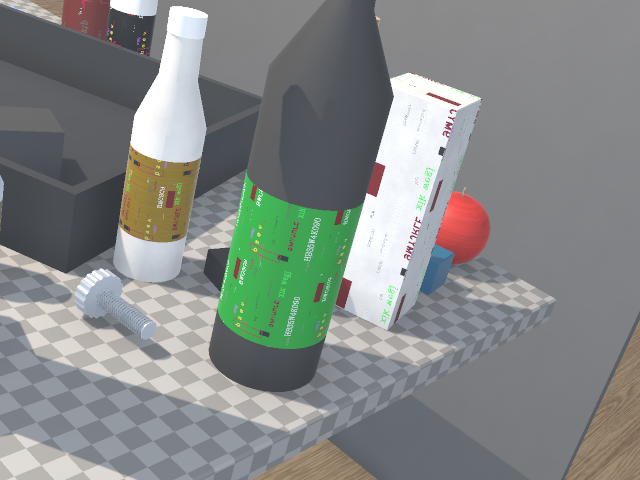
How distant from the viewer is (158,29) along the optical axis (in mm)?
1727

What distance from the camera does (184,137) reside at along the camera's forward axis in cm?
68.7

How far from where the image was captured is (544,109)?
1198mm

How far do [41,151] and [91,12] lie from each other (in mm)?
395

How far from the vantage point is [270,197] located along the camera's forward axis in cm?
57.9

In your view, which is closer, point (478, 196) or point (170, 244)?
point (170, 244)

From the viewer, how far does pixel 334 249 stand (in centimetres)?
60.0

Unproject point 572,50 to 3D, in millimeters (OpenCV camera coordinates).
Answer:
(344, -258, 1156)

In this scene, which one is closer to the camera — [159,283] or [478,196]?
[159,283]

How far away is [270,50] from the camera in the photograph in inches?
60.24

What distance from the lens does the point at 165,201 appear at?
27.89 inches

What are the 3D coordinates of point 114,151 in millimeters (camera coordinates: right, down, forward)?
(-235, -101, 970)

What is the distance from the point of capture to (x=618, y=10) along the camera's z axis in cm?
110.5

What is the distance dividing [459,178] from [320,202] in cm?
77.3

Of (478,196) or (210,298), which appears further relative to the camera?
(478,196)

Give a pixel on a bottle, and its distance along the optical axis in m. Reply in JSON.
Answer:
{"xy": [164, 158], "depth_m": 0.690}

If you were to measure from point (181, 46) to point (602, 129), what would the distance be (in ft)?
2.257

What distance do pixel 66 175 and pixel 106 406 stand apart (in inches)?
14.61
